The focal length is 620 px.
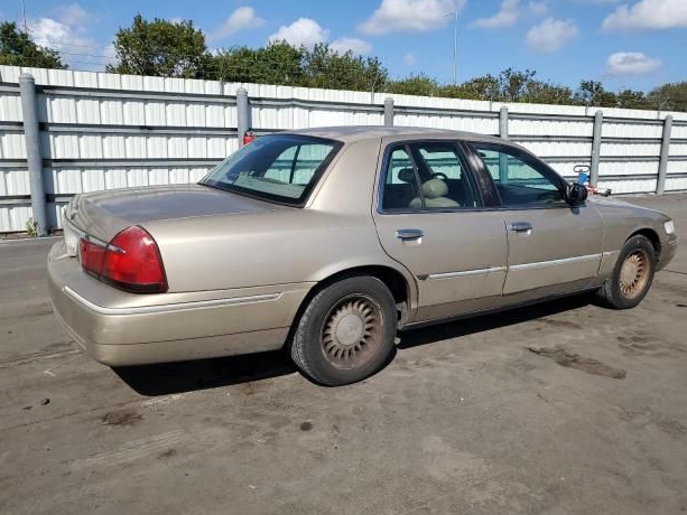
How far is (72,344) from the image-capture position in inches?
177

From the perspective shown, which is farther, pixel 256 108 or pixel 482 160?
pixel 256 108

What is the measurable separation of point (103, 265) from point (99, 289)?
0.12 meters

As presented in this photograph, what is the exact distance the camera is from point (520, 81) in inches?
1398

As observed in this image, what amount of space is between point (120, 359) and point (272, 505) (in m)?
1.09

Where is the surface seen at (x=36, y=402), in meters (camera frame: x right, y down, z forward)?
(-1.75, 0.83, 3.57)

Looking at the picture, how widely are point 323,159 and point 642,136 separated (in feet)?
50.2

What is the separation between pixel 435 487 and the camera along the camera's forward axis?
9.16 feet

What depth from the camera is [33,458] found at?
297 cm

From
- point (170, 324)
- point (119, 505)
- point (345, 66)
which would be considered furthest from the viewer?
point (345, 66)

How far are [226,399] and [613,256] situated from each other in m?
3.45

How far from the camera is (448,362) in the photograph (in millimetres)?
4299

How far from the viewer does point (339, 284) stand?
364cm

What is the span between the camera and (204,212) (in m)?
3.39

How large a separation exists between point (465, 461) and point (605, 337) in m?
2.42

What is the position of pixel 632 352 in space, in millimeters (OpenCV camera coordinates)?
(2135, 699, 4591)

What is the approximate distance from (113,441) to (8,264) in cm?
492

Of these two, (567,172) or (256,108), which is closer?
(256,108)

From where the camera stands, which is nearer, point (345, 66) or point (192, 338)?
point (192, 338)

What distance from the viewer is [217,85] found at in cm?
1040

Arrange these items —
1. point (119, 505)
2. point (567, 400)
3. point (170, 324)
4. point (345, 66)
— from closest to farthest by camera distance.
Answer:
point (119, 505)
point (170, 324)
point (567, 400)
point (345, 66)

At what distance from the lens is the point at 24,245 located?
27.4 ft

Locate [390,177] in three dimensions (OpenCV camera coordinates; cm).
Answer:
(30, -51, 396)
